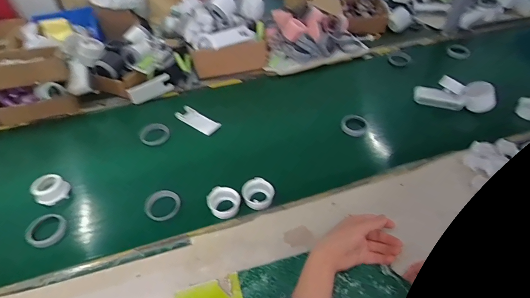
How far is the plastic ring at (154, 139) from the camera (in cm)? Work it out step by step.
Endpoints: (138, 134), (170, 134)
Real size ≈ 7.1 cm
Apparent size = 170 − 138 = 32 px
Focal length ≈ 330 px
Depth = focal length × real size / apparent size = 330 × 7.1 / 32 = 73.2 cm
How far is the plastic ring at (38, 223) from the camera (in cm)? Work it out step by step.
Endpoints: (25, 231), (66, 231)
Real size ≈ 7.0 cm
Apparent size = 66 − 25 = 41 px
Depth = focal length × real size / apparent size = 330 × 7.0 / 41 = 56.3 cm
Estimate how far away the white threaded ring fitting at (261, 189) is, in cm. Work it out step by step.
Endpoints: (241, 192), (275, 192)
Real size ≈ 6.3 cm
Apparent size = 275 − 241 = 34 px
Depth = focal length × real size / apparent size = 330 × 6.3 / 34 = 61.1 cm
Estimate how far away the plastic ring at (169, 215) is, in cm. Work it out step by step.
Endpoints: (144, 205), (181, 205)
Real size ≈ 6.7 cm
Apparent size = 181 − 144 = 37 px
Depth = focal length × real size / apparent size = 330 × 6.7 / 37 = 59.8 cm
